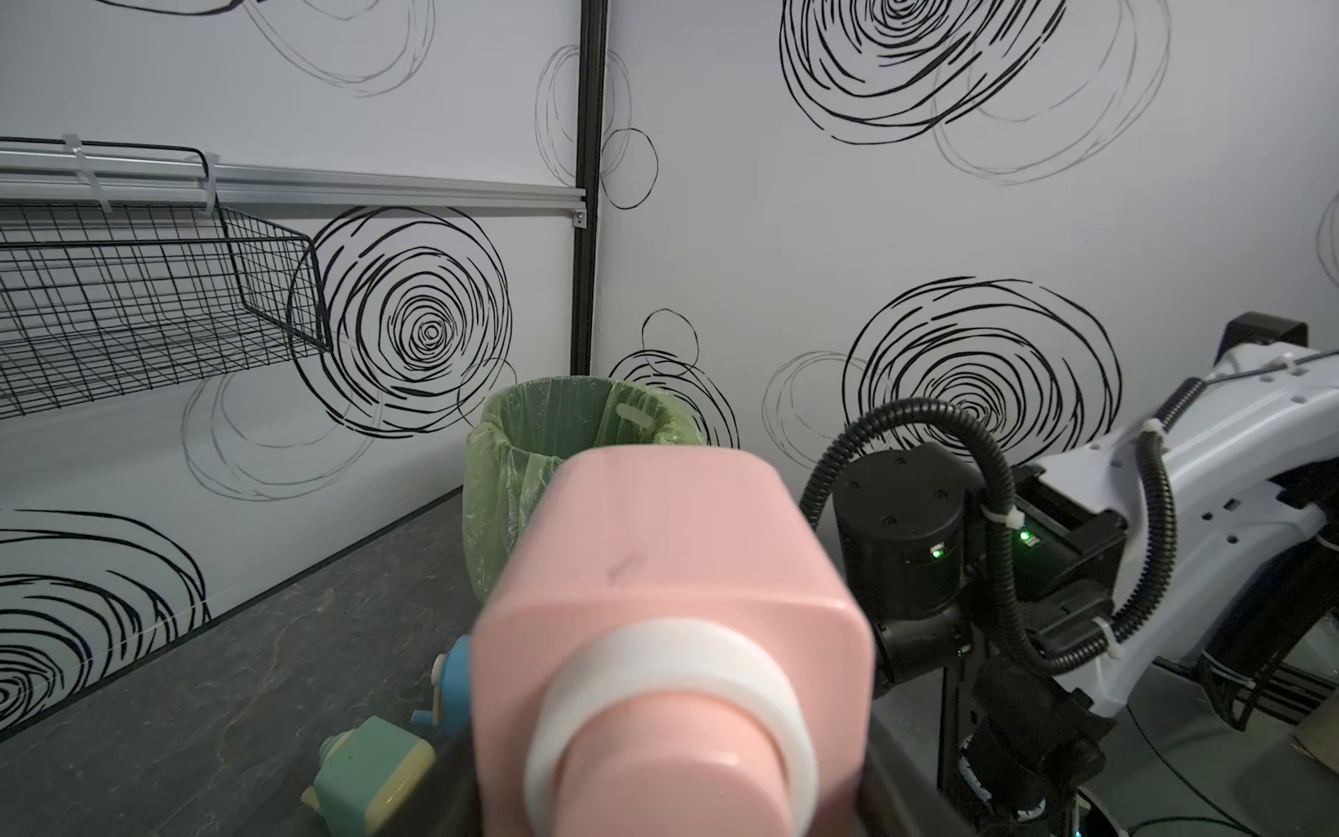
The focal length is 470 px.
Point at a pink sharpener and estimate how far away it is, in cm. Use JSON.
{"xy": [671, 667], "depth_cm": 5.7}
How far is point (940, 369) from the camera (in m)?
0.64
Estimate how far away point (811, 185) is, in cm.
65.9
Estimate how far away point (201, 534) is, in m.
0.51
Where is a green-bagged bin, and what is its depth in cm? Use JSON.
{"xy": [546, 420], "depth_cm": 56.4}
